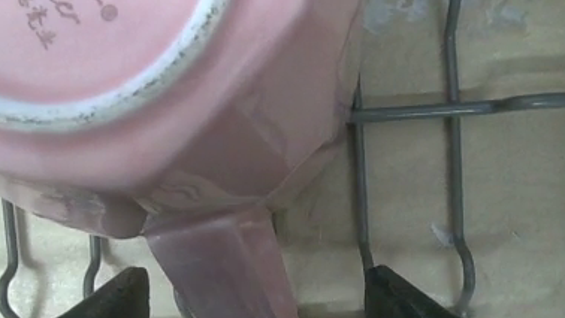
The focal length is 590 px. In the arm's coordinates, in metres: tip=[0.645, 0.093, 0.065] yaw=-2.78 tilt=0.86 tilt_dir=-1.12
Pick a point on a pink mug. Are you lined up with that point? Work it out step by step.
Pink mug: at (111, 33)
Spot straight below the gripper: (254, 279)
Error right in the picture ≈ -0.009 m
Error up in the picture ≈ 0.042 m
Picture right, in the arm's axes = (cos(yaw), sin(yaw)) = (cos(-2.78), sin(-2.78)) = (-0.935, -0.354)
Picture up, in the arm's axes = (-sin(yaw), cos(yaw)) = (0.354, -0.935)
Move = error right × picture right + error up × picture up = -0.009 × (-0.935, -0.354) + 0.042 × (0.354, -0.935) = (0.023, -0.036) m
Goal = tip + move = (0.645, 0.093) + (0.023, -0.036) = (0.668, 0.057) m
Length of the move = √(0.023² + (-0.036)²) = 0.043 m
Lined up (within 0.02 m)? 0.043 ≥ 0.02, so no
